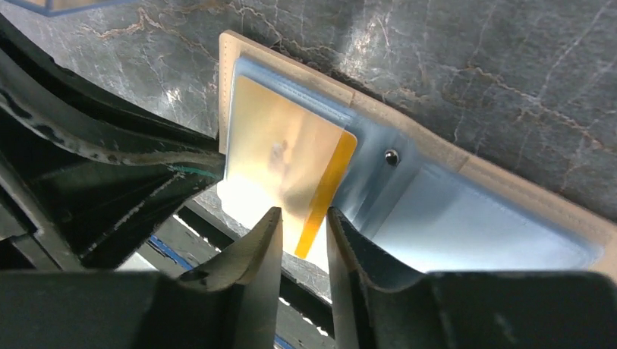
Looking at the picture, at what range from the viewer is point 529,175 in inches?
3.98

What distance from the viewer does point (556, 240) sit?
0.102m

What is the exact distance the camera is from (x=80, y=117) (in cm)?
9.1

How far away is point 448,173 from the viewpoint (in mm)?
110

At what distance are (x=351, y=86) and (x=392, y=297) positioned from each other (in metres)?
0.089

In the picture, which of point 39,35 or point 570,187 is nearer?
point 570,187

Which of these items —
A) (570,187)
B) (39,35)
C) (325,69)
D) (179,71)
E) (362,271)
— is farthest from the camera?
(39,35)

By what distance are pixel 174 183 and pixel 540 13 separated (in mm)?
136

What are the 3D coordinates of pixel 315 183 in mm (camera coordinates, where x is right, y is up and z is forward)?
(3, -4, 138)

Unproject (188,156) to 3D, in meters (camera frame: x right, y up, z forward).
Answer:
(-0.049, 0.007, 0.134)

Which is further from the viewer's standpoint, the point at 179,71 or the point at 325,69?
the point at 179,71

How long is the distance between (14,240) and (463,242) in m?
0.140

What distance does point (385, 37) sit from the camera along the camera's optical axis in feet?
0.335

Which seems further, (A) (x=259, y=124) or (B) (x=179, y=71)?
(B) (x=179, y=71)

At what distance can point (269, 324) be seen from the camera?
99 mm

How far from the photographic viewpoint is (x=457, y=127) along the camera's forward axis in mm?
105

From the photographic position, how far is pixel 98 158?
0.088m

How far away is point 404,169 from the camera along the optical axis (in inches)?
4.64

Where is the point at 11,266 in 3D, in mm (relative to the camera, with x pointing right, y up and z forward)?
(-93, -29, 101)

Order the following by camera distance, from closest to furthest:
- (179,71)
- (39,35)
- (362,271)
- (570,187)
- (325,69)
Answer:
(362,271)
(570,187)
(325,69)
(179,71)
(39,35)

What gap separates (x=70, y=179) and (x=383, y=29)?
0.107 metres

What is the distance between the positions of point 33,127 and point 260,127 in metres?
0.077
